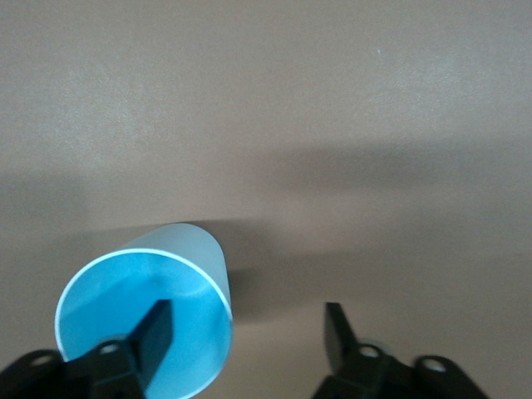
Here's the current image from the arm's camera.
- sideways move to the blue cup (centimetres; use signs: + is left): 7.5
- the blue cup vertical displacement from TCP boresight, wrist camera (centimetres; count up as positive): 0.3
